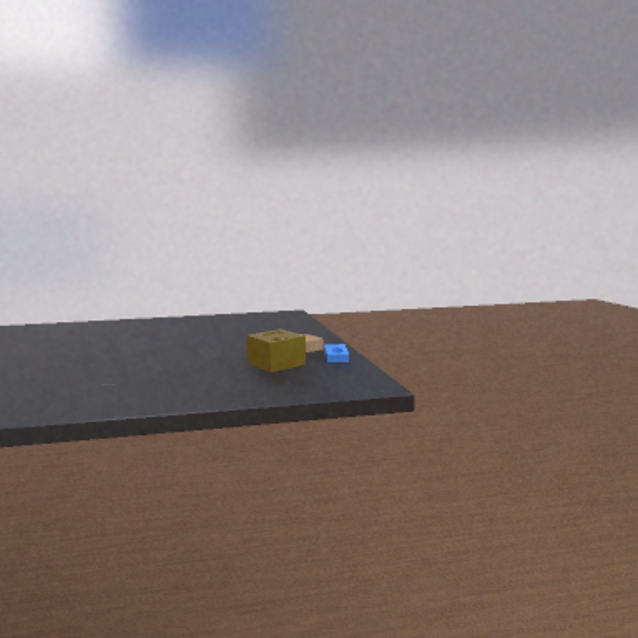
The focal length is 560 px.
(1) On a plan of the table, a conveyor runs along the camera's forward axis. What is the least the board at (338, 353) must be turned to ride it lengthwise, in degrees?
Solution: 3 degrees.
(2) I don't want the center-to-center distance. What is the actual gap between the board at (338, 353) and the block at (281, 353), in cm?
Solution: 4 cm.
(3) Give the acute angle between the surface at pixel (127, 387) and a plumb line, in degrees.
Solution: 90 degrees.
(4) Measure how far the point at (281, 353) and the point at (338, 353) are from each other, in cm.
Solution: 12 cm.
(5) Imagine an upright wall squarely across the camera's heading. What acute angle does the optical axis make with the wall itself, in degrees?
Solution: 78 degrees.
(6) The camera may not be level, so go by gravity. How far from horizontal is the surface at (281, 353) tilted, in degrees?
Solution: 90 degrees.
